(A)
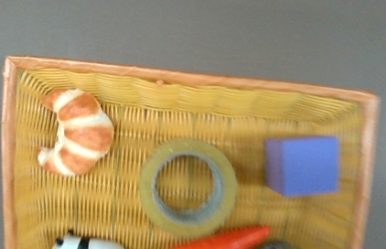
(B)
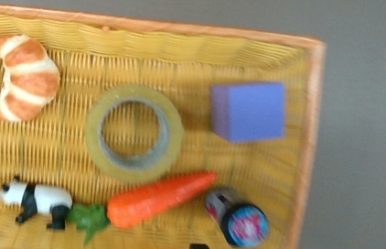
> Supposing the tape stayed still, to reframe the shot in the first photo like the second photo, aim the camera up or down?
Down
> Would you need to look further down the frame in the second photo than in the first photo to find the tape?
No
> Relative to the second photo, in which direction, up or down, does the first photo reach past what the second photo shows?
Up
